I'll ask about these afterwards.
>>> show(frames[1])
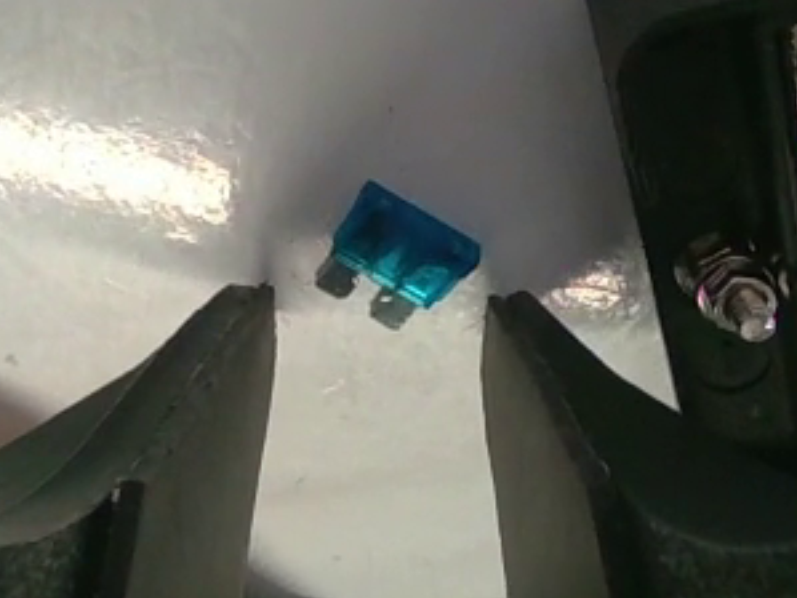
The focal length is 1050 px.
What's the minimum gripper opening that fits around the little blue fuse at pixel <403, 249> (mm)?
17
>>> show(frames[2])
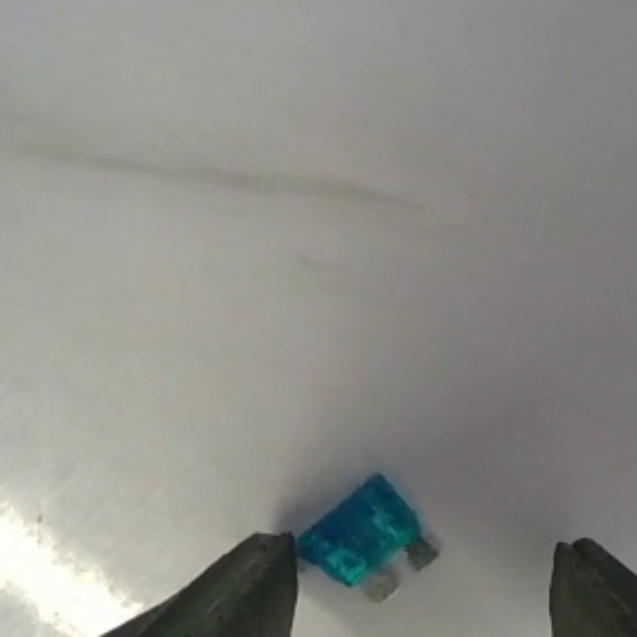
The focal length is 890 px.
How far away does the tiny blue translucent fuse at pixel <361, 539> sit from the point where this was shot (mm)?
150
